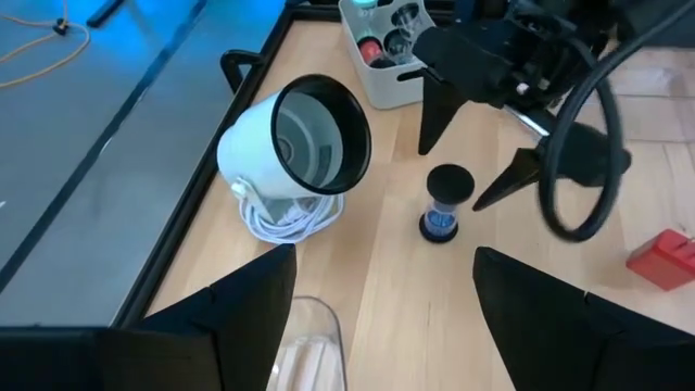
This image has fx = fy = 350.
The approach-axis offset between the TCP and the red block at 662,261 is 0.207 m.
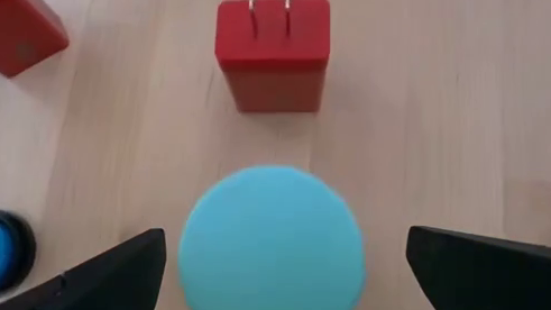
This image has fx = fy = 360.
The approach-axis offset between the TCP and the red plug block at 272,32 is 0.059 m.
